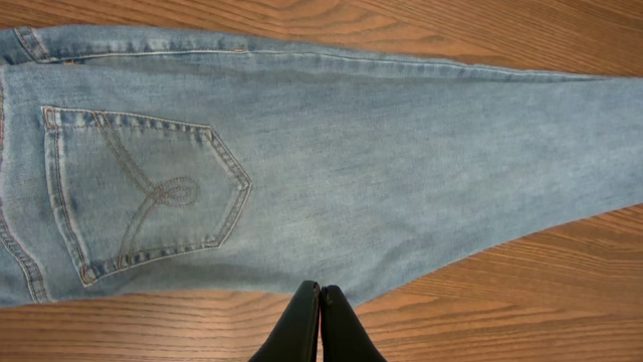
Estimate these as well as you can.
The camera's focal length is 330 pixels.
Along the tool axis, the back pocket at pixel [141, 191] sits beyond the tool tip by 18.4 cm.
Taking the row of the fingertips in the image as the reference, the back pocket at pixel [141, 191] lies above it.
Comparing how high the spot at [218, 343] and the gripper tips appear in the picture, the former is lower.
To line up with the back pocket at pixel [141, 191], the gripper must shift left.
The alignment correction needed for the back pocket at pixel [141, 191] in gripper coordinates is 16.0 cm left and 6.2 cm down.
